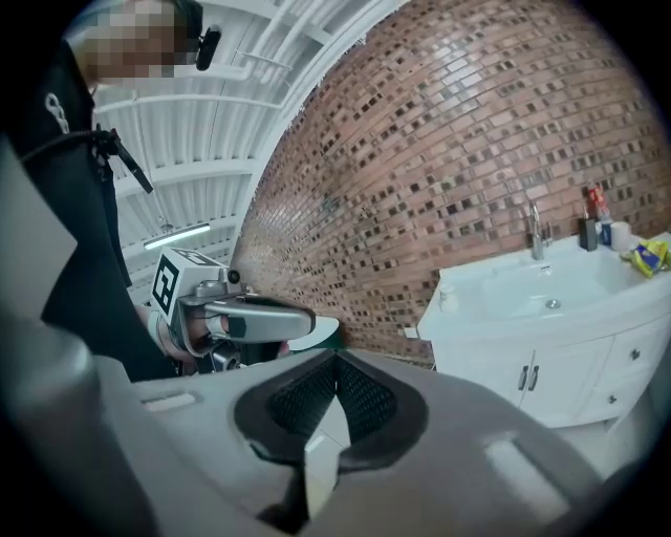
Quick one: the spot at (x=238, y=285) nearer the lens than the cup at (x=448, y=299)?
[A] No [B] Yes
[B] Yes

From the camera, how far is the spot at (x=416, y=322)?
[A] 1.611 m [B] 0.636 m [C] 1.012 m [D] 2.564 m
[C] 1.012 m

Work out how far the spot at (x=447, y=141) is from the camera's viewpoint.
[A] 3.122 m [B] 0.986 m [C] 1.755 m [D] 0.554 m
[D] 0.554 m

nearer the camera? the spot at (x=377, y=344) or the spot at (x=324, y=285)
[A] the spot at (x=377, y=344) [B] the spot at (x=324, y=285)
[A] the spot at (x=377, y=344)

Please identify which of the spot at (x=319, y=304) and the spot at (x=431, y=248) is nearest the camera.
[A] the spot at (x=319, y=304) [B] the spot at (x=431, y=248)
[B] the spot at (x=431, y=248)

